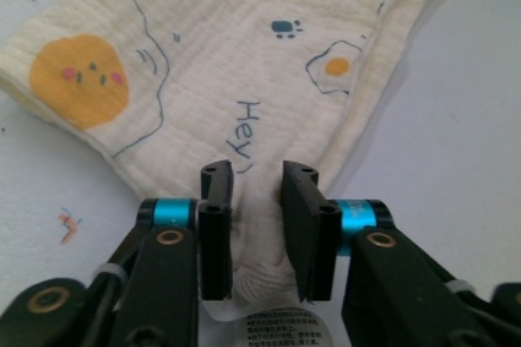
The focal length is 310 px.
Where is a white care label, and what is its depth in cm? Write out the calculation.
Location: (284, 327)
Endpoints: (236, 327), (326, 327)
Span in the image = 326 - 236 = 90 px
True span: about 2.4 cm
Depth = focal length * true span / span in the image = 310 * 2.4 / 90 = 8.3 cm
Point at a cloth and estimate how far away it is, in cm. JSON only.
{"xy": [188, 83], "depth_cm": 12.5}
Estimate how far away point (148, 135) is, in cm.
10.6
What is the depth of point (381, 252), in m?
0.064
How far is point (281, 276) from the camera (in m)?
0.086
